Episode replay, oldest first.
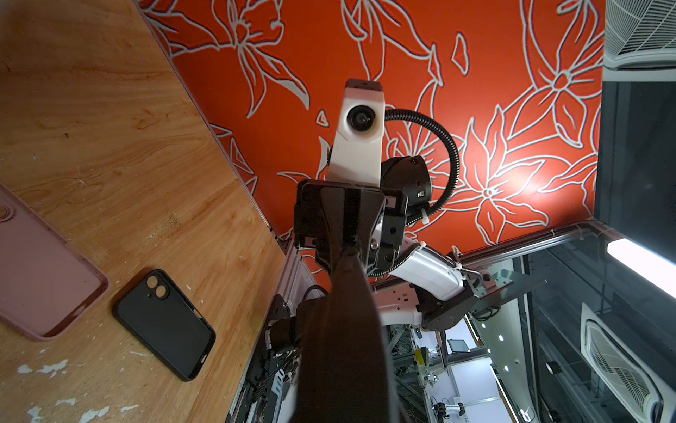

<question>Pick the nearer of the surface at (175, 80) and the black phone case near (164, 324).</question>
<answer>The black phone case near (164, 324).</answer>
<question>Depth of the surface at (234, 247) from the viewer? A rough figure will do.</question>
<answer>0.52 meters.</answer>
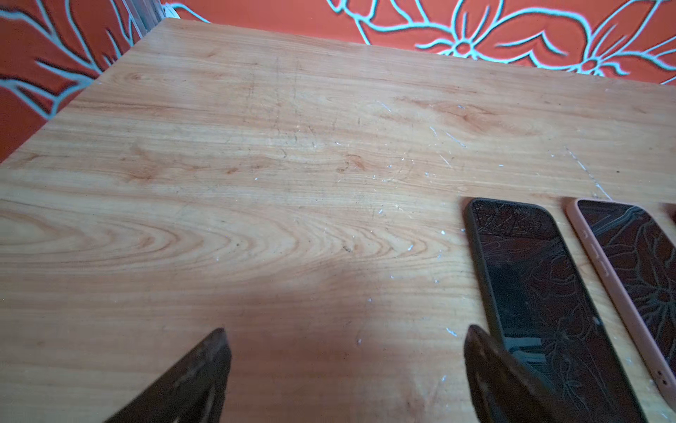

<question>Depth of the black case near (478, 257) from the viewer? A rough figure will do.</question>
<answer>0.18 meters.</answer>
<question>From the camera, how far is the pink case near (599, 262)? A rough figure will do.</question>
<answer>0.19 meters.</answer>
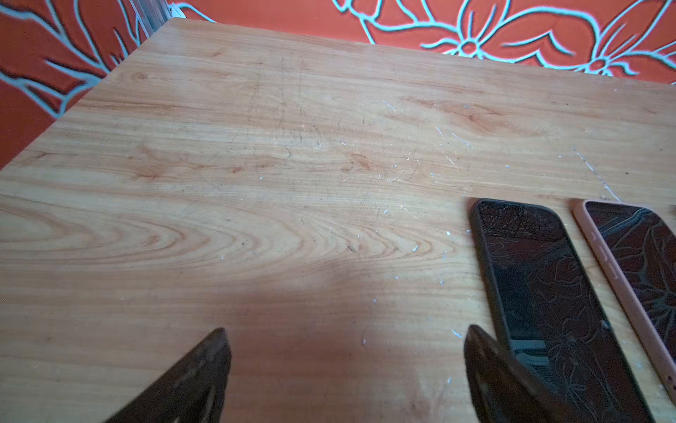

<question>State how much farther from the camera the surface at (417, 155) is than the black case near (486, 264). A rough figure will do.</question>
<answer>0.07 meters.</answer>
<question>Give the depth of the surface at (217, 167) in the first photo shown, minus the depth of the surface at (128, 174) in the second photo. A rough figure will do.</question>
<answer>0.36 meters.</answer>
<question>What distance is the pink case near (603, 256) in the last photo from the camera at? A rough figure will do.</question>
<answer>0.19 meters.</answer>
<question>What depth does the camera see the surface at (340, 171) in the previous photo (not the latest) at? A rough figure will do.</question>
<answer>0.22 meters.</answer>
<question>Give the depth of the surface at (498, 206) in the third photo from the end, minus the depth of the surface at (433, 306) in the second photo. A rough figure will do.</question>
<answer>0.57 meters.</answer>
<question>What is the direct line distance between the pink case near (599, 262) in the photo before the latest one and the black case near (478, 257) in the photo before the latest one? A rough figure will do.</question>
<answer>0.10 meters.</answer>
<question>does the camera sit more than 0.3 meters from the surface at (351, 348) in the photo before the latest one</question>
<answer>No.</answer>
